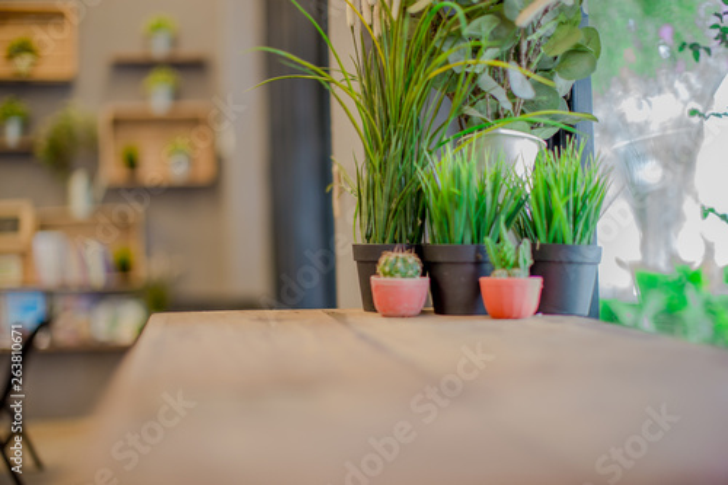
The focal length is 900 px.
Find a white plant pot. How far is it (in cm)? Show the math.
Pixel: (510, 147)
Endpoints: (475, 142), (543, 149)
Size in pixels = sqrt((543 - 475)^2 + (149 - 142)^2) = 68 px
Physical size: about 10.8 cm
Depth = focal length * physical size / size in pixels = 900 * 10.8 / 68 = 142.9 cm
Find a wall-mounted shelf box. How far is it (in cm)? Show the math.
Pixel: (156, 144)
Endpoints: (101, 146), (214, 143)
Size in pixels = sqrt((214 - 101)^2 + (146 - 143)^2) = 113 px
Physical size: about 47.5 cm
Depth = focal length * physical size / size in pixels = 900 * 47.5 / 113 = 378.3 cm
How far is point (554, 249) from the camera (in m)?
1.264
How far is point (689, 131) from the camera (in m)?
1.490
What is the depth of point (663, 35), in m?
1.546
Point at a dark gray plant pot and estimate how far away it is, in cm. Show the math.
Pixel: (370, 268)
Endpoints: (361, 305), (390, 245)
Size in pixels = sqrt((390 - 361)^2 + (305 - 245)^2) = 67 px
Physical size: about 10.3 cm
Depth = focal length * physical size / size in pixels = 900 * 10.3 / 67 = 138.4 cm
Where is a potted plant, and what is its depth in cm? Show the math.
Pixel: (565, 226)
Endpoints: (564, 313), (570, 142)
Size in pixels = sqrt((570 - 564)^2 + (313 - 142)^2) = 171 px
Physical size: about 24.6 cm
Depth = focal length * physical size / size in pixels = 900 * 24.6 / 171 = 129.5 cm
